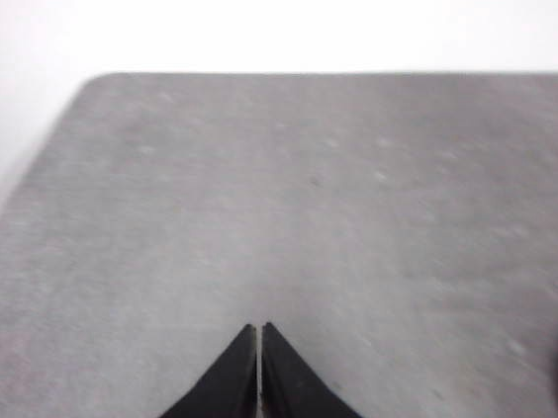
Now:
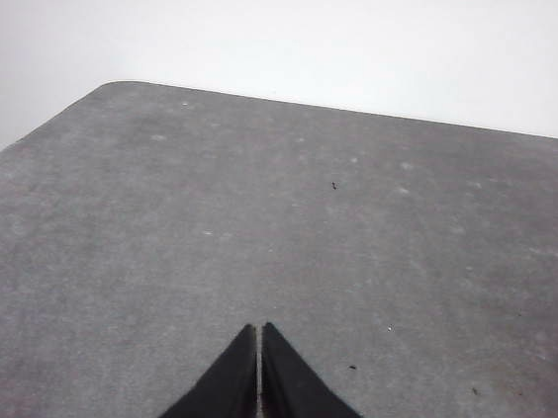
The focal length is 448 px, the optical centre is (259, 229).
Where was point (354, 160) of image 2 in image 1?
[332, 144]
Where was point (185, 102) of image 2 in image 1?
[165, 93]
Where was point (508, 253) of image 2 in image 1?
[473, 237]
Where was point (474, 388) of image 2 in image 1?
[435, 390]
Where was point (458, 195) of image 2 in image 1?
[432, 172]
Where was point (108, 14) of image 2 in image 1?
[71, 13]
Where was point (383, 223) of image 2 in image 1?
[361, 222]
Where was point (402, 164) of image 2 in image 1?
[378, 141]
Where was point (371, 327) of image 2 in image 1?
[350, 341]
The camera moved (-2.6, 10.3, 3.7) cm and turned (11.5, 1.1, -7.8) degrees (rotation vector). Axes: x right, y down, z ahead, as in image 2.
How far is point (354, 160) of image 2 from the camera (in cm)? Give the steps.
In image 1: (332, 144)
Lens distortion: small
Corrected for the turn = (332, 144) rotated by (-11.5, -1.1, 7.8) degrees = (327, 245)
Parallax in y = 245 - 160 = 85 px
Pixels from centre = 245 - 229 = 16 px
Depth = (focal length * move down - pixels from centre * move ahead) / parallax = (448 * 10.3 - 16 * 3.7) / 85 = (4614.4 - 59.2) / 85 = 4555.2 / 85 = 53.6 cm
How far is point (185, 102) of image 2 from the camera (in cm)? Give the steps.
In image 1: (165, 93)
Lens distortion: small
Corrected for the turn = (165, 93) rotated by (-11.5, -1.1, 7.8) degrees = (173, 175)
Parallax in y = 175 - 102 = 73 px
Pixels from centre = 175 - 229 = -54 px
Depth = (focal length * move down - pixels from centre * move ahead) / parallax = (448 * 10.3 - (-54) * 3.7) / 73 = (4614.4 - (-199.8)) / 73 = 4814.2 / 73 = 65.9 cm
